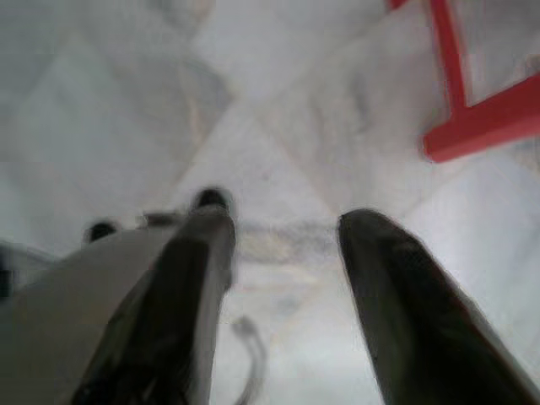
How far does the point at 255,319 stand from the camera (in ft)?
2.147

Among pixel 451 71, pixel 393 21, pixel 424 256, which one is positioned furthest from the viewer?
pixel 393 21

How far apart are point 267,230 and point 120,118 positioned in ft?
1.110

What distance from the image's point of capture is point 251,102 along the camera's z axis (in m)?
0.617

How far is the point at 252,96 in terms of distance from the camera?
61.6cm

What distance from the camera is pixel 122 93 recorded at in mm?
619

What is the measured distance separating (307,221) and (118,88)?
1.378 feet

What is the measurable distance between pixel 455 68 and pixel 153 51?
0.498 m

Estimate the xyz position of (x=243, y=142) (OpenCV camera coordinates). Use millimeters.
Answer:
(-46, -102, 624)

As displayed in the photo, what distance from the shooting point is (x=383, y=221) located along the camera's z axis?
86 mm

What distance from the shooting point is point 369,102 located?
61.5 cm

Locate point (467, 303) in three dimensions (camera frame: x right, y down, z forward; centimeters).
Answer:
(3.6, 1.9, 6.1)

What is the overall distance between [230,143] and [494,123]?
16.00 inches

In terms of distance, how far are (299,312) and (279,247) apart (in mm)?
132

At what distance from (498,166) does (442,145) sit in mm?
142

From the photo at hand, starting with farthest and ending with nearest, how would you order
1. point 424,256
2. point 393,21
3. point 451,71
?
point 393,21 > point 451,71 > point 424,256

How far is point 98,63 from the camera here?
2.020 ft

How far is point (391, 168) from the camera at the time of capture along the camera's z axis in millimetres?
627

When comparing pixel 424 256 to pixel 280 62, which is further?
pixel 280 62

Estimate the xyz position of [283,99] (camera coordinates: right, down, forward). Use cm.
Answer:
(2.7, -17.8, 61.6)

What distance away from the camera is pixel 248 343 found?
2.164ft

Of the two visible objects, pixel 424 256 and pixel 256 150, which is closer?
pixel 424 256
